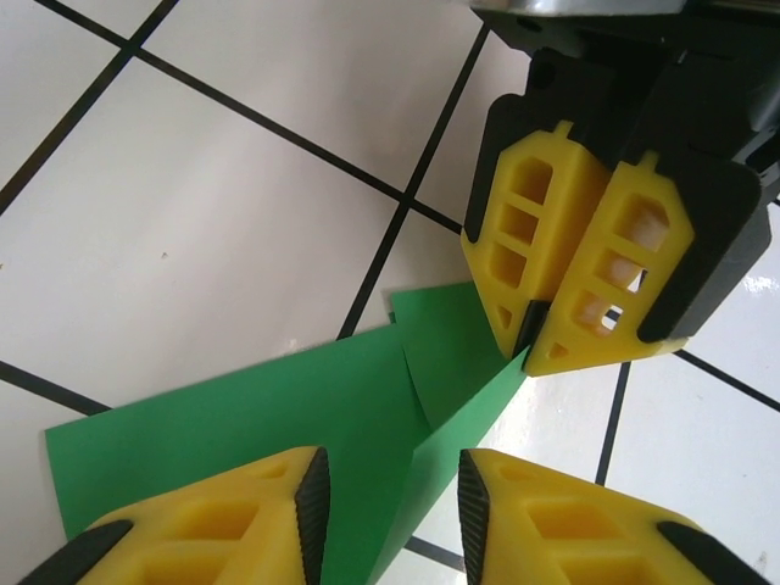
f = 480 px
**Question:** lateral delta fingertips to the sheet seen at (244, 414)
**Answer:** Left by 1.6 inches.

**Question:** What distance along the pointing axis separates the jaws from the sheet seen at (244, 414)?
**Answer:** 1.4 inches.

